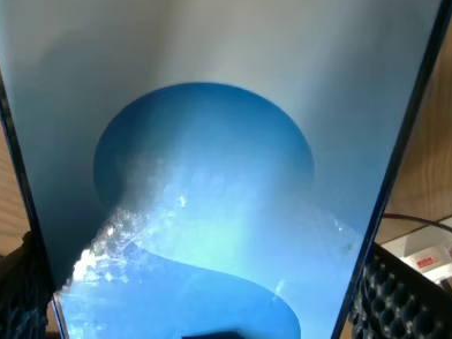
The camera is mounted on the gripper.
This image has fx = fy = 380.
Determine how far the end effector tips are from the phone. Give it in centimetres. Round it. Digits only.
6
